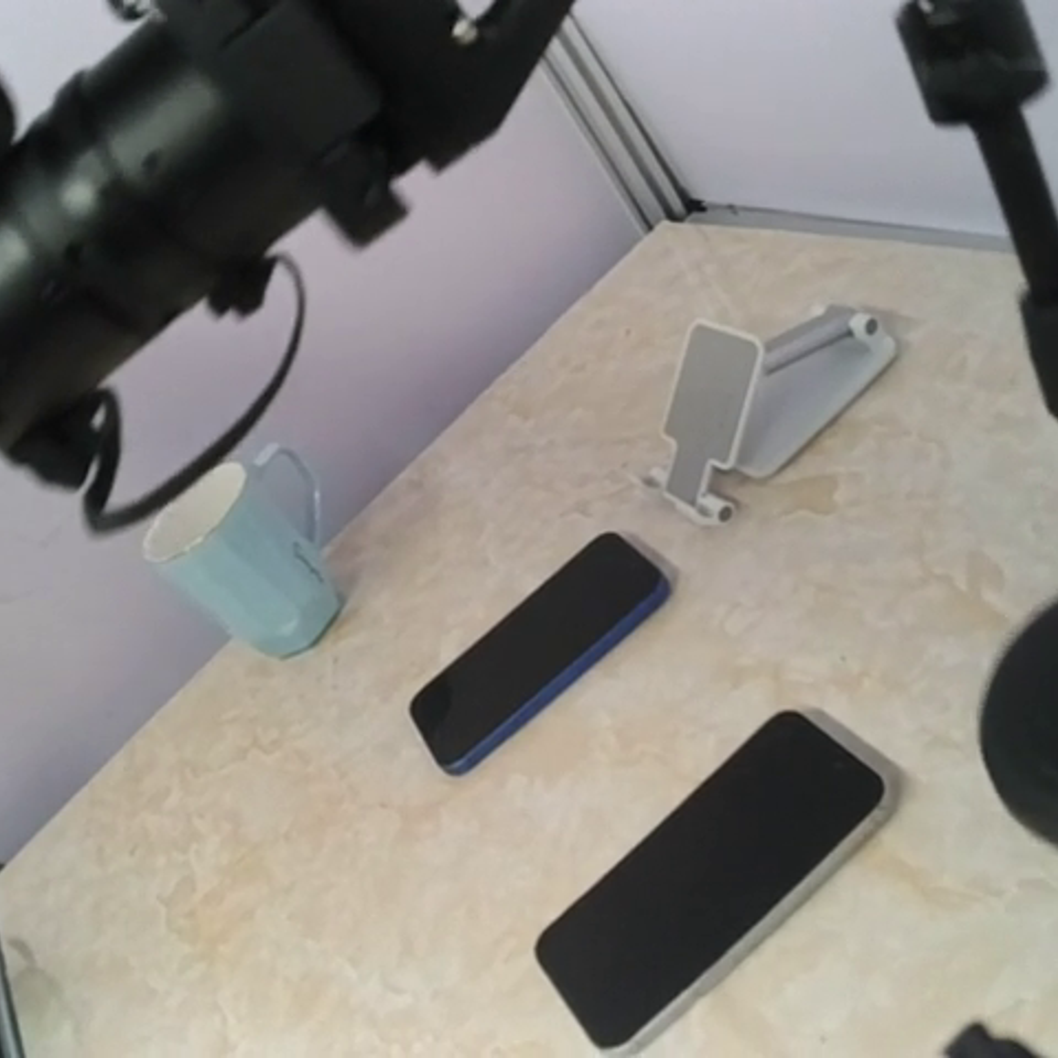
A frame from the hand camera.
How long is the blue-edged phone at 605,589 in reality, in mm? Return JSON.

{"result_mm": 145}

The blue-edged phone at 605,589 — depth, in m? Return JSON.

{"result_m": 0.566}

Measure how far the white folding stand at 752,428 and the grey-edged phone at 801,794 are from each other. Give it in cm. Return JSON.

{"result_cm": 24.7}

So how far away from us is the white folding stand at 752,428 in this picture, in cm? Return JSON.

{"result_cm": 60.1}

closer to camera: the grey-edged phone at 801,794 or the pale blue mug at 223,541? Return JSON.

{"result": "grey-edged phone"}

